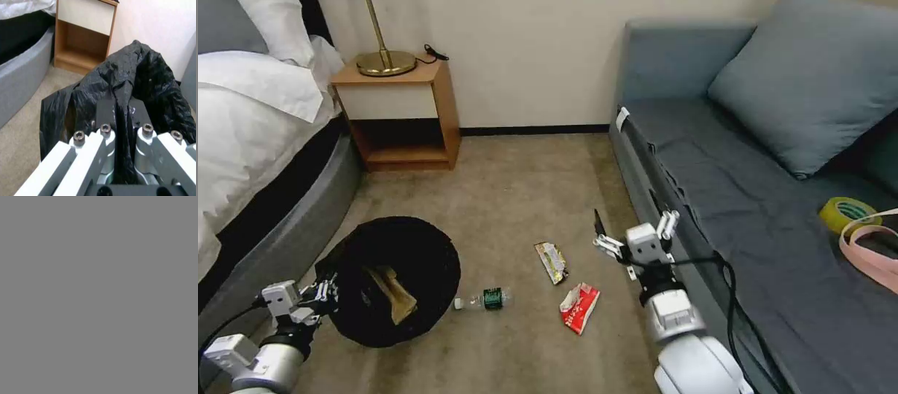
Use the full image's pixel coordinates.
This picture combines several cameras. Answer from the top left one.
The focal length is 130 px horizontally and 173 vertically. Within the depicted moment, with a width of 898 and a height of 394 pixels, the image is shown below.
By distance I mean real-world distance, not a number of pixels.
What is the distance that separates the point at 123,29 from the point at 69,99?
1219 mm

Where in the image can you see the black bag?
(149, 73)

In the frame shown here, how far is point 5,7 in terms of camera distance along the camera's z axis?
1.623 feet

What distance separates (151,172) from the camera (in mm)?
88

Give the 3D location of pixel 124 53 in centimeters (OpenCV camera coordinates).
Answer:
(3.3, -4.1, 16.1)

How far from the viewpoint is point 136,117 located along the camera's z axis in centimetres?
9.8

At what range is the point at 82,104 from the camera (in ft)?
0.444

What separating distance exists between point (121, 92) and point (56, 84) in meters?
0.832

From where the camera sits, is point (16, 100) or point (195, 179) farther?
point (16, 100)

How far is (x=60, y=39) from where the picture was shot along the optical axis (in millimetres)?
1072

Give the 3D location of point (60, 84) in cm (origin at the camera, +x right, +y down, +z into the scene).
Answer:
(-25.0, -7.1, 91.1)

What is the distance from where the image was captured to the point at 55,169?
6.7 cm

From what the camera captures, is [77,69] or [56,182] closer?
[56,182]

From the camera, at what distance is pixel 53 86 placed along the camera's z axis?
2.866ft

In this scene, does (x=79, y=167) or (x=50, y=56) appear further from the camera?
(x=50, y=56)

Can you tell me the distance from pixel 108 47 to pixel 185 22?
786 millimetres

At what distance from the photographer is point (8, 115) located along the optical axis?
600 millimetres

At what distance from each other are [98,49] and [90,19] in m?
0.382
